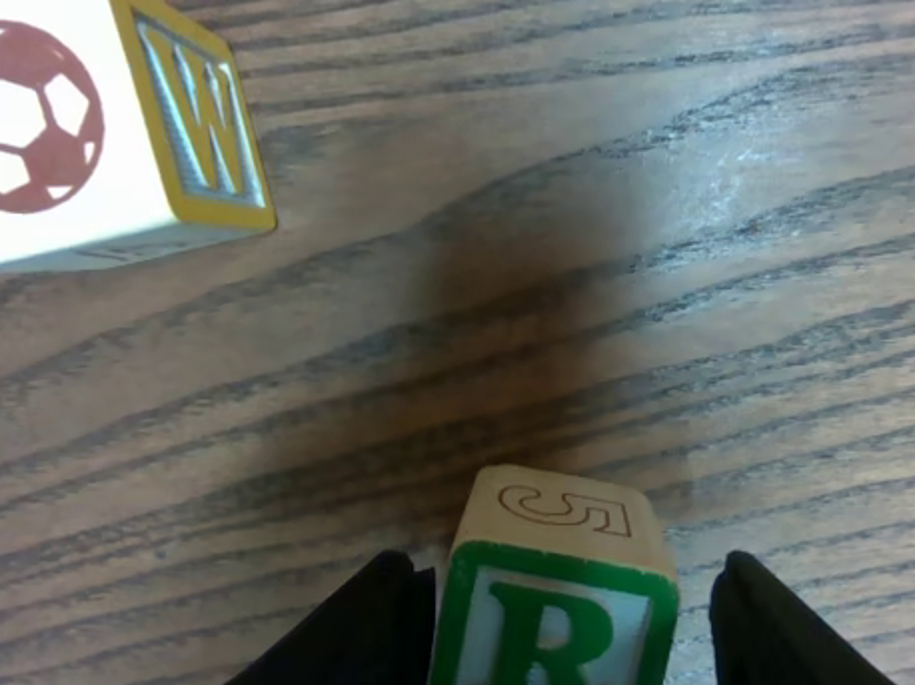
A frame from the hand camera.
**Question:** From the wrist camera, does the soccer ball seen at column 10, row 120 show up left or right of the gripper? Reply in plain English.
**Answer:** To bring the tool in line with the soccer ball seen at column 10, row 120, nudge it left.

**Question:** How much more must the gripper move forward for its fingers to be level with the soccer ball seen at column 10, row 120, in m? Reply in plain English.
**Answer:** The axial distance from the jaws to the soccer ball seen at column 10, row 120 is 0.008 meters.

